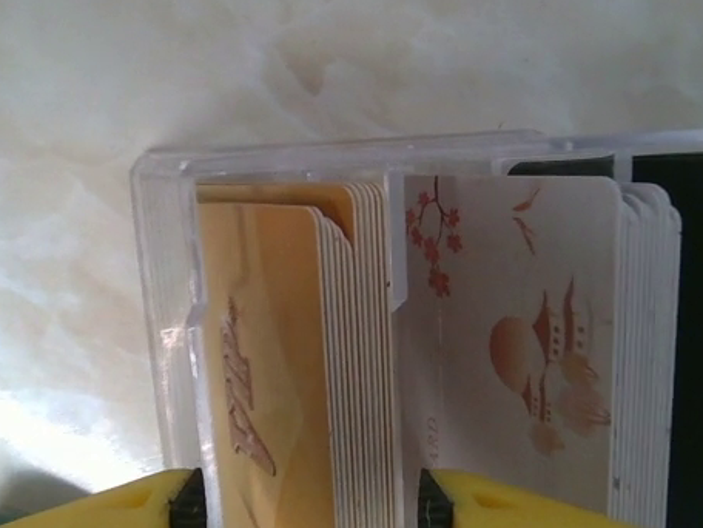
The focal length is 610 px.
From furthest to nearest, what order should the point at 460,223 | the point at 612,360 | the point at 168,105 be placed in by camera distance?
the point at 168,105 > the point at 460,223 > the point at 612,360

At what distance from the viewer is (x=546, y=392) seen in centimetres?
9.5

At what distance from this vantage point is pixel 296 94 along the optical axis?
0.139 m

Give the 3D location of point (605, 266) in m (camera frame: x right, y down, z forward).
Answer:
(0.035, 0.000, 0.086)

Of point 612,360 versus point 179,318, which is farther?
point 179,318

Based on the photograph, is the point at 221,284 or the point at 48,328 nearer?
the point at 221,284

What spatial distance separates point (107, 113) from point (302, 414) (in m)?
0.083

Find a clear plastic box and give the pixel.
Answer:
(164, 277)

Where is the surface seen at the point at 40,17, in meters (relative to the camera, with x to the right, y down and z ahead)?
(-0.069, -0.054, 0.129)

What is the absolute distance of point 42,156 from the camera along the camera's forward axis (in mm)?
134

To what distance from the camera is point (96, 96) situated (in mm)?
134

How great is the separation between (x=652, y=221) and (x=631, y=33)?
0.276ft

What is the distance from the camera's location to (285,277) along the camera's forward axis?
0.326ft

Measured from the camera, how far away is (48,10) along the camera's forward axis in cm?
12.9

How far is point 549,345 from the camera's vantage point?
9.4cm

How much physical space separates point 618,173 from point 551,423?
0.039m

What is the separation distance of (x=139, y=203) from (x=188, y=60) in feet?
0.112

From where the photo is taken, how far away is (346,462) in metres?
0.099
